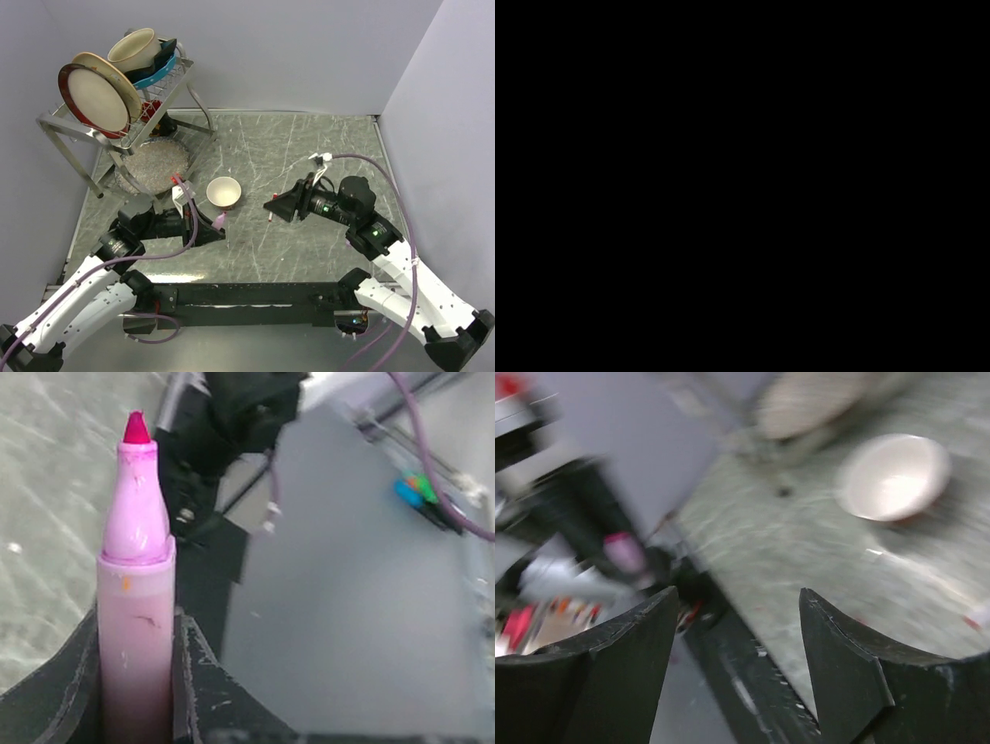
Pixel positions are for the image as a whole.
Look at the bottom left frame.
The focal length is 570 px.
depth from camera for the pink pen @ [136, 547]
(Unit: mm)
~100 mm
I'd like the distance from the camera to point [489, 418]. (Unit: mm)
~954 mm
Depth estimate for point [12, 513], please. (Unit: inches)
~16.5 in
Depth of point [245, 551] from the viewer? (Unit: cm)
~56.1 cm
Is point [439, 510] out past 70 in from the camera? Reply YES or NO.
NO
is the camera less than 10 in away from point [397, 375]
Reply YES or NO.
NO
